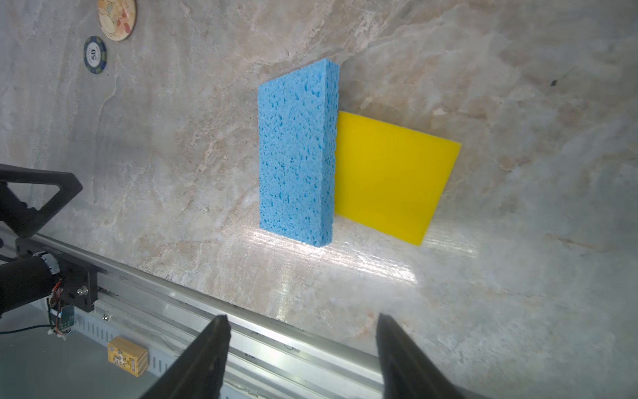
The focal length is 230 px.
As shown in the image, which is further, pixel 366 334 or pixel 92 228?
pixel 92 228

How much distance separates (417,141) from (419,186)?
0.028 m

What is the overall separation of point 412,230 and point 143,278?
0.334m

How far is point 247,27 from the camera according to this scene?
0.678 feet

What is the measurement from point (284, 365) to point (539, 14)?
1.112 feet

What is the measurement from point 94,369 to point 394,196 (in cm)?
52.1

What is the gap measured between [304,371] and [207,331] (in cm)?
20.0

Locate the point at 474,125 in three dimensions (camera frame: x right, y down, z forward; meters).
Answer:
(0.111, -0.050, 0.172)

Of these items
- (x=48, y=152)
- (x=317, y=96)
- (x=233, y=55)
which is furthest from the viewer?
(x=48, y=152)

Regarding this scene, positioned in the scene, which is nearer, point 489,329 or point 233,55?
point 489,329

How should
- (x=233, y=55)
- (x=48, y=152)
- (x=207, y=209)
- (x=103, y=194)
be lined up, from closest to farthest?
1. (x=233, y=55)
2. (x=207, y=209)
3. (x=103, y=194)
4. (x=48, y=152)

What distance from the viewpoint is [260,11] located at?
0.661ft

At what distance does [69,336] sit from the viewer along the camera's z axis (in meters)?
0.349

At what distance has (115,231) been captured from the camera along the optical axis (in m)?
0.291

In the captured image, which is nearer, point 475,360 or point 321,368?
point 475,360

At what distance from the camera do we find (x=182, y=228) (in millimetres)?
258

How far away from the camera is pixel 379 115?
18.7cm

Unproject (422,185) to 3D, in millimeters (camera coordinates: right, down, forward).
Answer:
(70, -9, 161)

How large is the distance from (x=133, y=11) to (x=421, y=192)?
1.121 feet

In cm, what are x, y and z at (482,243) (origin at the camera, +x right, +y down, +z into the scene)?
(12.2, 3.1, 18.0)

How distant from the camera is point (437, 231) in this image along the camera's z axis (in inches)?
7.38

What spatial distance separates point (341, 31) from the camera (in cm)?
18.6

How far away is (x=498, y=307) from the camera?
183mm
